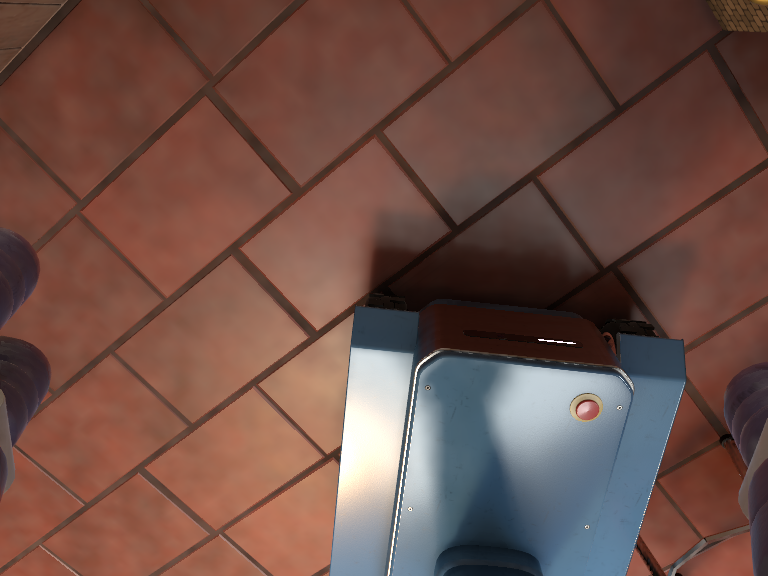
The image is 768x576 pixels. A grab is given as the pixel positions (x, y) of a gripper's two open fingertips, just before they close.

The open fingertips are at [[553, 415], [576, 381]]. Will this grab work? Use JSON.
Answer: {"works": false, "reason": "misses"}

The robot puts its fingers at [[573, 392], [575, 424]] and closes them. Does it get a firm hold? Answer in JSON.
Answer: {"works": false, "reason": "slips"}

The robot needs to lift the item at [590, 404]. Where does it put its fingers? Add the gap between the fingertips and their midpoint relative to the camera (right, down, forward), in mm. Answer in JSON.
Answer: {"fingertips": [[568, 414], [603, 399]], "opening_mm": 54, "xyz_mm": [293, 172, 949]}

